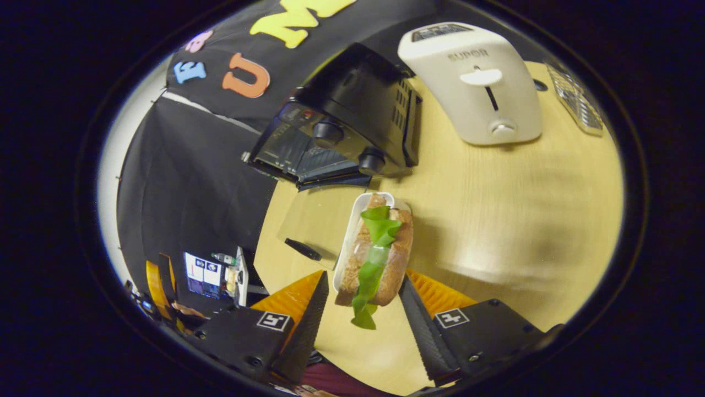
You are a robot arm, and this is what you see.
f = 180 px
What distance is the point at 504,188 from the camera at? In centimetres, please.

Roughly 14.5 centimetres.

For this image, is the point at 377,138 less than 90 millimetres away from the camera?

No.

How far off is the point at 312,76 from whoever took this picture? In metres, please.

Roughly 0.139 metres.

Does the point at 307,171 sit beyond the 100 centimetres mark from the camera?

No.

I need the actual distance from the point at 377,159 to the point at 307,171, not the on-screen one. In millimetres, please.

Roughly 265 millimetres.

